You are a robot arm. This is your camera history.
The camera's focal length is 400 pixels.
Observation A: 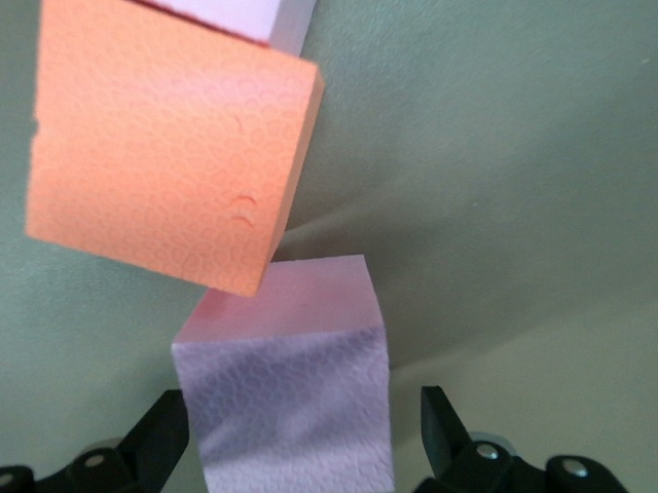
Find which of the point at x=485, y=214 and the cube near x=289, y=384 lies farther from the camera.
point at x=485, y=214

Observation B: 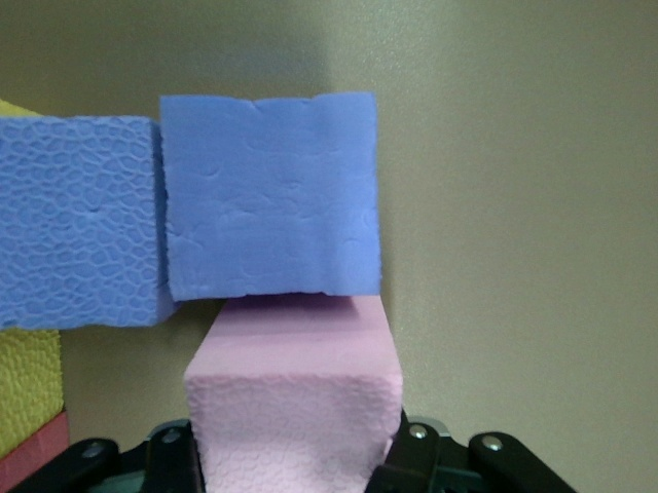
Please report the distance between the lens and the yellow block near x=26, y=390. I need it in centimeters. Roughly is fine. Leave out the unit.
15

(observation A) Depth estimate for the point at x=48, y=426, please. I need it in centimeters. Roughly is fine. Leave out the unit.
19

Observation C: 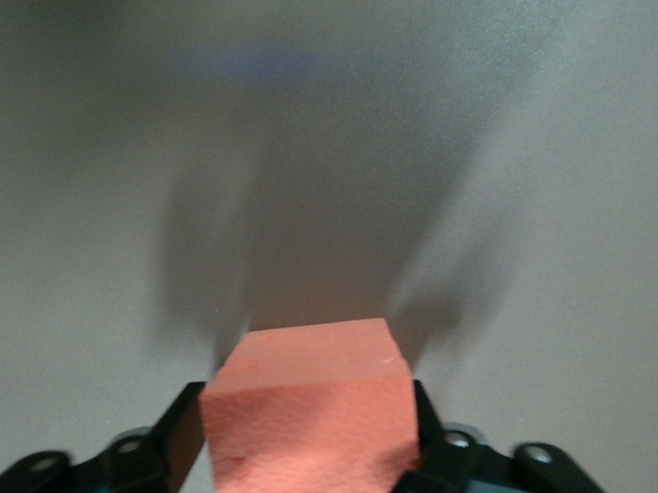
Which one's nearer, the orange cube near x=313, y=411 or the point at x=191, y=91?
orange cube near x=313, y=411

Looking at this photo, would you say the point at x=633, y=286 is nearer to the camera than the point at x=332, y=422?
nope

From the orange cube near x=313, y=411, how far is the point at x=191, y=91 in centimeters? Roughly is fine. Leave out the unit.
13

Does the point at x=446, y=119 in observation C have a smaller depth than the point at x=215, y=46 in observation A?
nope

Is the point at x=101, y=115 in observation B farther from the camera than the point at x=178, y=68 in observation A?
yep

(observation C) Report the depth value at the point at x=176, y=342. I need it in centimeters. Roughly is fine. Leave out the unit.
17

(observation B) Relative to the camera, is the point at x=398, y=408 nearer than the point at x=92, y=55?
yep

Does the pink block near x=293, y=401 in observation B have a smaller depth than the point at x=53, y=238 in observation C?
yep

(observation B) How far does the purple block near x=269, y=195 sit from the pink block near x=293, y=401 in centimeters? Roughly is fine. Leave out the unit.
6

